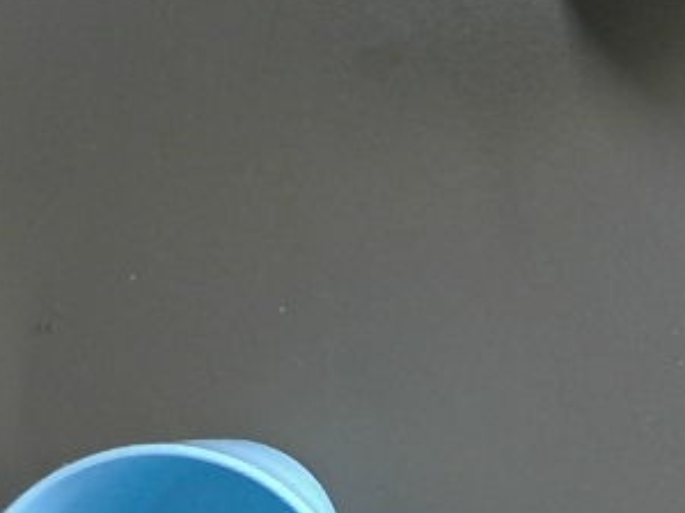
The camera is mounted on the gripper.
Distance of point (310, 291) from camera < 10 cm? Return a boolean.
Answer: False
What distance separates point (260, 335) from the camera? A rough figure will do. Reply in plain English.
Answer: From the viewpoint of this photo, point (260, 335) is 28 cm away.
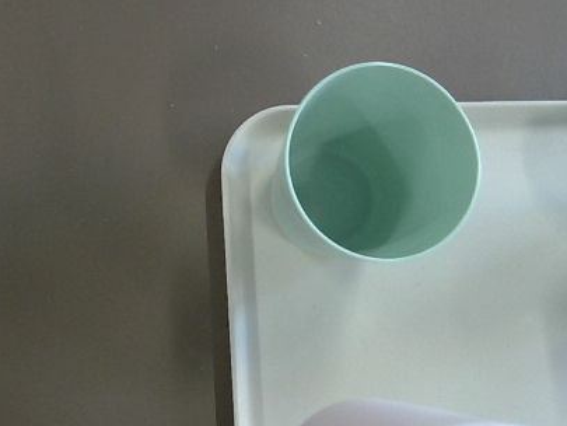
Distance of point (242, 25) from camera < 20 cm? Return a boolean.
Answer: False
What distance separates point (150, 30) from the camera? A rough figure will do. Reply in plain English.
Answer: From the viewpoint of this photo, point (150, 30) is 32 cm away.
